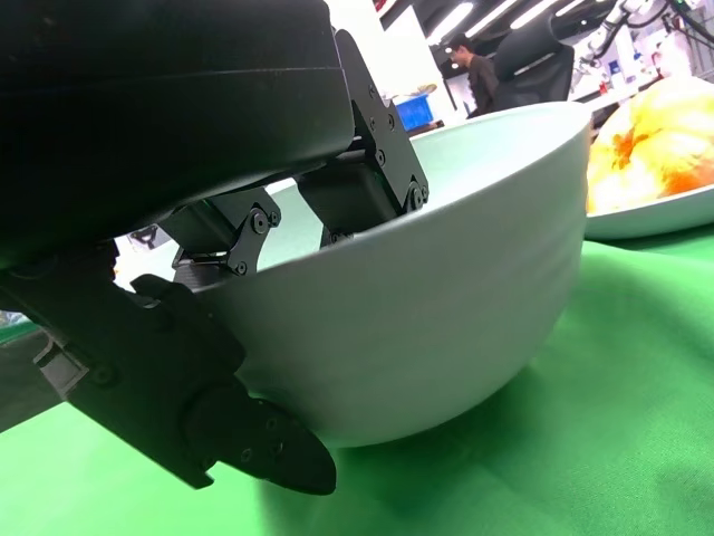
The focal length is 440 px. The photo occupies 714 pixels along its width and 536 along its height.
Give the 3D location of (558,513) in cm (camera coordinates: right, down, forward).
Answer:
(5.2, 6.5, 11.5)

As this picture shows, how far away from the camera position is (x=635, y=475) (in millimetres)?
116

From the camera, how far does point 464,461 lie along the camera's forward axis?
0.491ft

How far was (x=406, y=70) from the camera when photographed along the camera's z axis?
1.49 metres

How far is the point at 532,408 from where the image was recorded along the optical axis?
16.0 centimetres

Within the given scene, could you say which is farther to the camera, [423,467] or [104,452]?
[104,452]

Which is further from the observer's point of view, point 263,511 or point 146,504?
point 146,504

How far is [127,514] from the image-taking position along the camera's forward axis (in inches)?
8.35

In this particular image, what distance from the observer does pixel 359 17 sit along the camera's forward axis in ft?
7.67

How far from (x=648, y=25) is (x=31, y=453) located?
3010 mm

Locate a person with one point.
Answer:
(480,77)

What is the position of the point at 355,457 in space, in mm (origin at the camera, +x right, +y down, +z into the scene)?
(-4, 77, 180)

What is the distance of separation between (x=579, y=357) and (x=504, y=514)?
0.08 m

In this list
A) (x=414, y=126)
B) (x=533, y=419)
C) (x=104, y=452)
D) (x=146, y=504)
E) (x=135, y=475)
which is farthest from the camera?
(x=414, y=126)

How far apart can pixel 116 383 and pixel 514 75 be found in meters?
2.29

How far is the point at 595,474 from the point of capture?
0.12 m

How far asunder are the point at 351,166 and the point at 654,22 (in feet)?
9.69

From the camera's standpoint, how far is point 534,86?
6.303 feet
